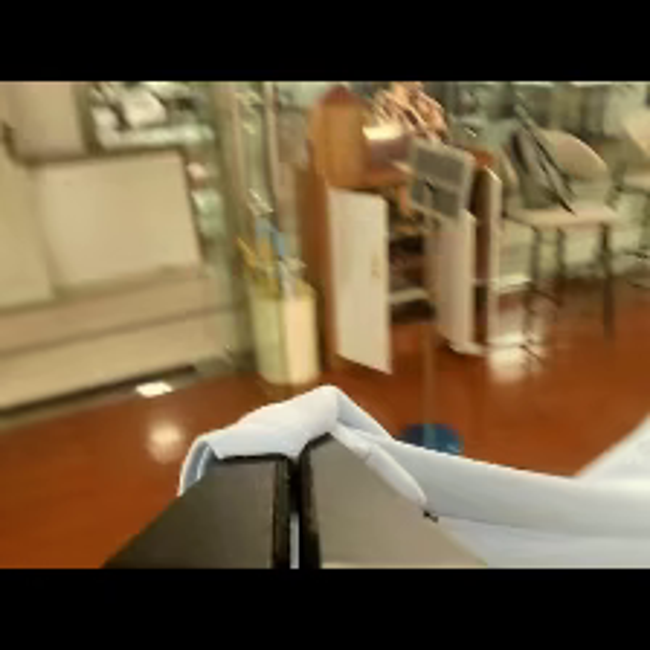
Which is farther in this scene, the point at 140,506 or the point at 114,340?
the point at 114,340

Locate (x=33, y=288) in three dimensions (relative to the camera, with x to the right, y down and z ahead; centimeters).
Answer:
(-95.2, -16.8, 246.6)

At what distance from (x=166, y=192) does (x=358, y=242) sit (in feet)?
2.35

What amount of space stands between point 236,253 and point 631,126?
1.76 m

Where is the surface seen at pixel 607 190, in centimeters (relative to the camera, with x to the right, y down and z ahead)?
(134.4, -64.5, 306.9)

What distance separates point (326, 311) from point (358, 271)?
252mm

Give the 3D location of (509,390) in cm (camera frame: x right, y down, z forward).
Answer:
(74.5, 19.5, 251.6)

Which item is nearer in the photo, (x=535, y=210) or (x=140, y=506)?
(x=140, y=506)

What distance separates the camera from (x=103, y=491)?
2131 millimetres

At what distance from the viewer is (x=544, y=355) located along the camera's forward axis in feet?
9.02

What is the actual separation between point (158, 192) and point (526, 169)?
4.789 feet

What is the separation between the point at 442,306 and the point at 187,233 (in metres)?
1.06

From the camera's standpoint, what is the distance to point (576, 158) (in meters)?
2.81

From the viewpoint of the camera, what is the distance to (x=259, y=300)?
2597 mm

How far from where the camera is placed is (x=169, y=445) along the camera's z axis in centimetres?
235.1

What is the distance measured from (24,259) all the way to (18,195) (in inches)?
8.73

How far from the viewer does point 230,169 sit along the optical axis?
246.8 centimetres

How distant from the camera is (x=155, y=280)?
2.64 meters

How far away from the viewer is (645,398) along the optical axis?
242.6cm

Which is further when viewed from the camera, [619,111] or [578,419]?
[619,111]

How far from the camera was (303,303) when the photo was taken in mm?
2561
